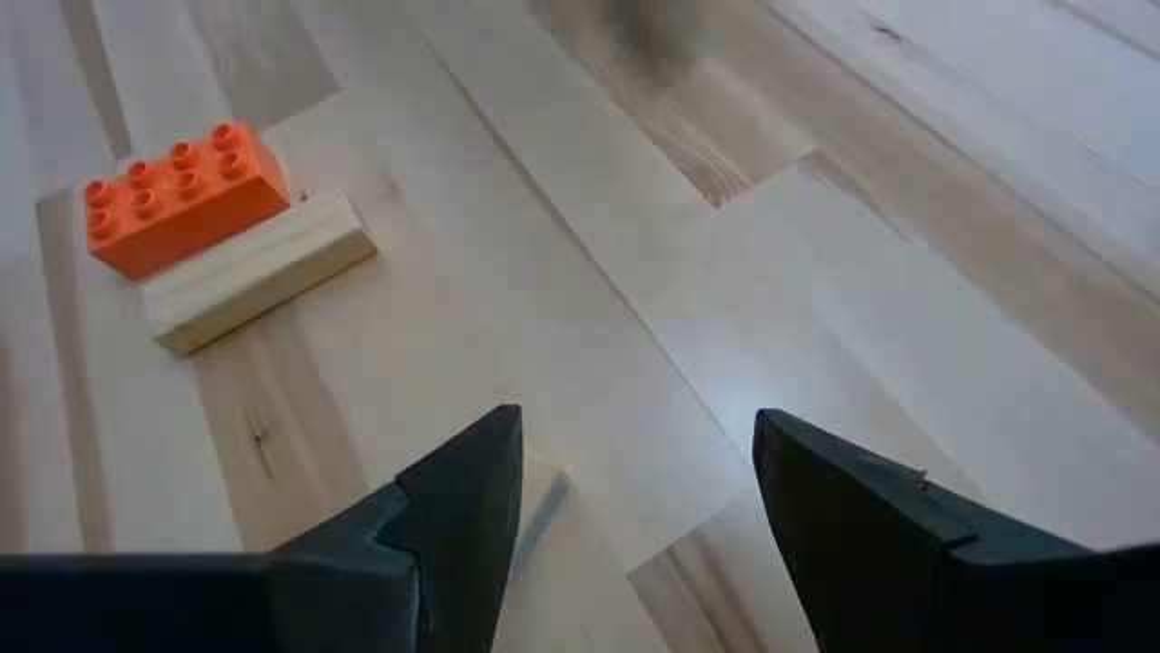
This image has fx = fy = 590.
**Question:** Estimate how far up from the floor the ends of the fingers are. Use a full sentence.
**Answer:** The tool tip's height over the floor is 5.5 centimetres.

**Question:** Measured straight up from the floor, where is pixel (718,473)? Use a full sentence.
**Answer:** Pixel (718,473) is 0.0 centimetres above the floor.

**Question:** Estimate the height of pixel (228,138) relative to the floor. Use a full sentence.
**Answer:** Pixel (228,138) is 2.3 centimetres above the floor.

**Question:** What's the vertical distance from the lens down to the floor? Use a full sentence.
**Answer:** The lens's height over the floor is 16.1 centimetres.

